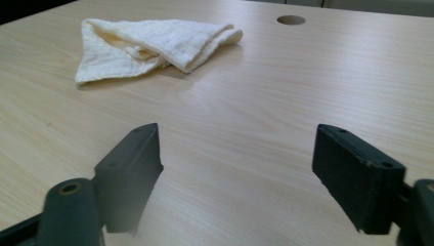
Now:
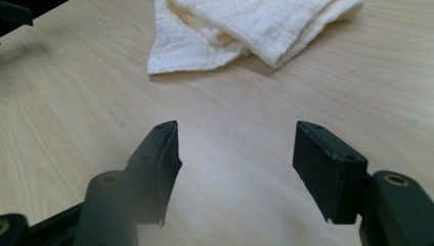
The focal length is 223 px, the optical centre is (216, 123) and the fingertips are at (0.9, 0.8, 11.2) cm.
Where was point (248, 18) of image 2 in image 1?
[162, 38]
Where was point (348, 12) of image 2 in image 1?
[234, 37]
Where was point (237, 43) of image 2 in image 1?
[156, 57]
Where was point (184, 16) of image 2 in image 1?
[109, 40]
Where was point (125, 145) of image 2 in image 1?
[54, 138]
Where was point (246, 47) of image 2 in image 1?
[162, 57]
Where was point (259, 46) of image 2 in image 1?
[172, 55]
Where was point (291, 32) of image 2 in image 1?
[195, 47]
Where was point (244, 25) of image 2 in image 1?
[159, 42]
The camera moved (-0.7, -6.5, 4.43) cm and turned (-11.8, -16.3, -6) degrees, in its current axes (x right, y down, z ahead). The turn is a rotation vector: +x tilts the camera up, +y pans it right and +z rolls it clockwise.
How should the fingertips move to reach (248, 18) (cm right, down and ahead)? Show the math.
Match in image 1: (162, 38)
Lens distortion: small
Without the rotation = (162, 38) rotated by (11.8, 16.3, 6) degrees = (237, -20)
Shift in y = -20 − 18 = -38 px
Pixels from centre = -20 − 123 = -143 px
Depth = (focal length × move down − pixels from centre × move ahead) / shift = (223 × (-6.5) − (-143) × 4.43) / (-38) = (-1449.5 − (-633.49)) / (-38) = -816.01 / (-38) = 21.5 cm
Right of the camera = (x − centre x) × depth / focal length = (248 − 216) × 21.5 / 223 = 3.1 cm
Down from the camera = (y − centre y) × depth / focal length = (18 − 123) × 21.5 / 223 = -10.1 cm
Offset = (right, down, depth) − fingertips = (3.1, -10.1, 21.5) − (0.9, 0.8, 11.2) = (2.2, -10.9, 10.3) cm
Between the fingers? no
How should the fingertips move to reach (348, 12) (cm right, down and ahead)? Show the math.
Match in image 1: (234, 37)
Lens distortion: small
Without the rotation = (234, 37) rotated by (11.8, 16.3, 6) degrees = (321, -24)
Shift in y = -24 − 12 = -36 px
Pixels from centre = -24 − 123 = -147 px
Depth = (focal length × move down − pixels from centre × move ahead) / shift = (223 × (-6.5) − (-147) × 4.43) / (-36) = (-1449.5 − (-651.21)) / (-36) = -798.29 / (-36) = 22.2 cm
Right of the camera ≈ 13.3 cm
Down from the camera ≈ -11.2 cm
Offset = (right, down, depth) − fingertips = (13.3, -11.2, 22.2) − (0.9, 0.8, 11.2) = (12.4, -12.0, 11.0) cm
Between the fingers? no
